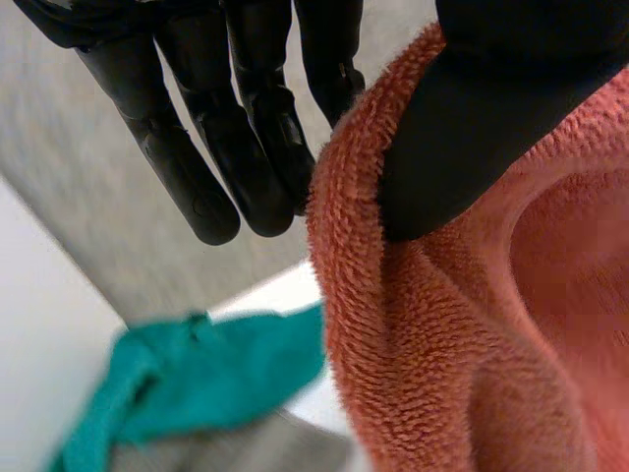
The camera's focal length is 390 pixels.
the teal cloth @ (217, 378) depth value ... 39.6cm
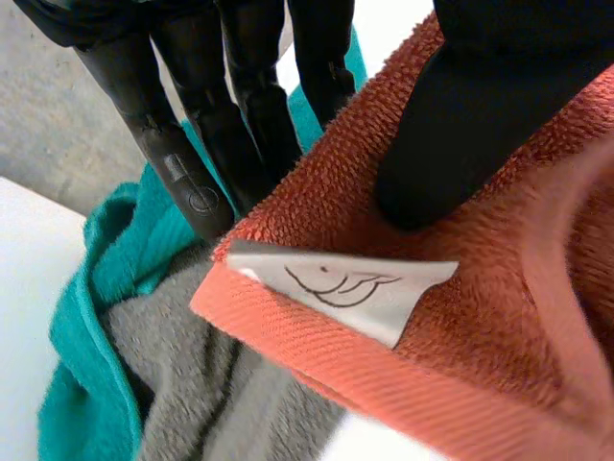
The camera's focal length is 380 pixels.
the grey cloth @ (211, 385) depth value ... 18.1cm
